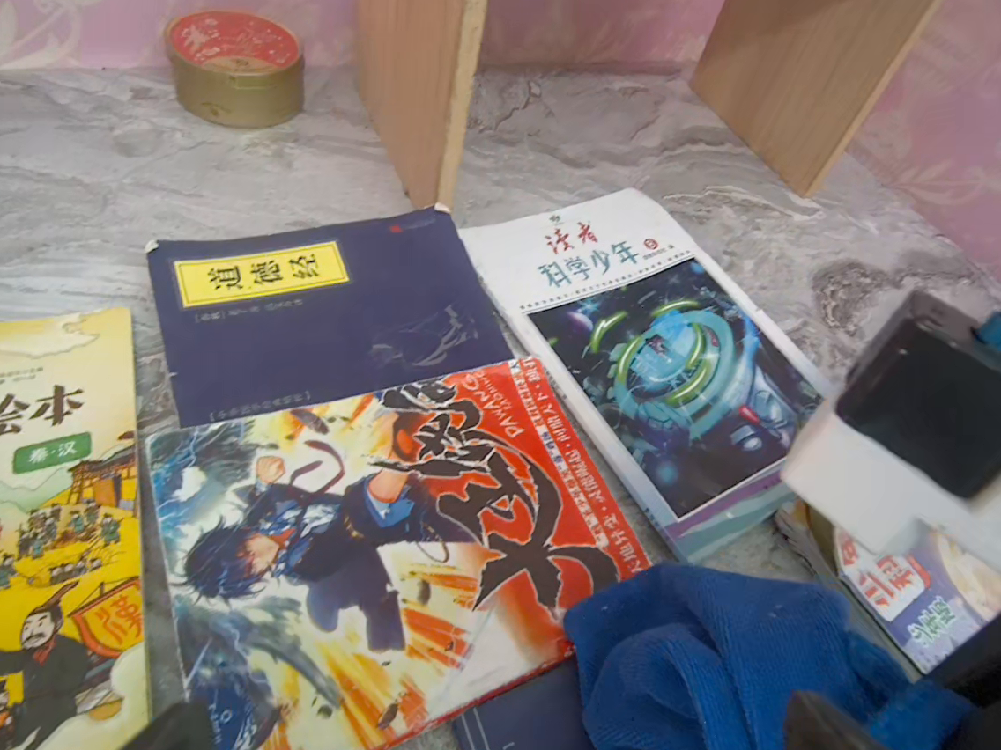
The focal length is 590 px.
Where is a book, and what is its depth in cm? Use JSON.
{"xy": [690, 387], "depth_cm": 38.5}
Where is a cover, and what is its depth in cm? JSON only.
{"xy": [390, 534], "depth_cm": 27.0}
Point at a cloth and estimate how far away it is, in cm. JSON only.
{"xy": [701, 648], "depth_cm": 18.4}
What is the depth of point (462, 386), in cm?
32.4
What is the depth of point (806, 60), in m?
0.55
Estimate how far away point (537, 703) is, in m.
0.25
